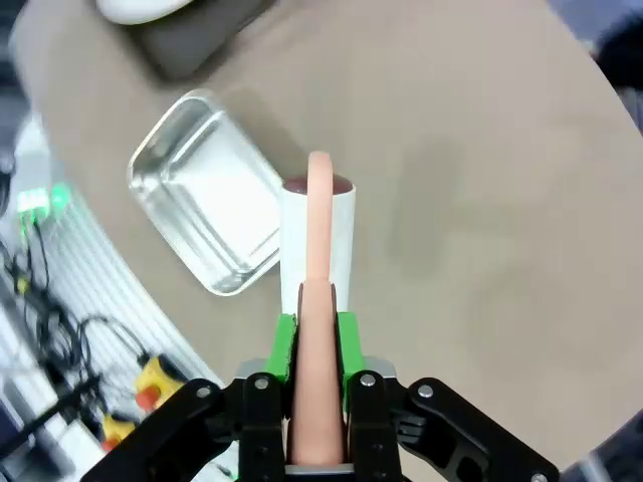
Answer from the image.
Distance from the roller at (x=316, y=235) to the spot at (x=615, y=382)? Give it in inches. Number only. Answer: 17.8
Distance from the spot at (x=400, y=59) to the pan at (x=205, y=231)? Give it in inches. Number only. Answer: 11.0
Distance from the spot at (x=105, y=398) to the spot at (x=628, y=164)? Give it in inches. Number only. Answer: 40.1
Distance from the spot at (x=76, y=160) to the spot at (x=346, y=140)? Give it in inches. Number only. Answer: 14.8
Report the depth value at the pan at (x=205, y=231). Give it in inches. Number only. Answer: 15.6
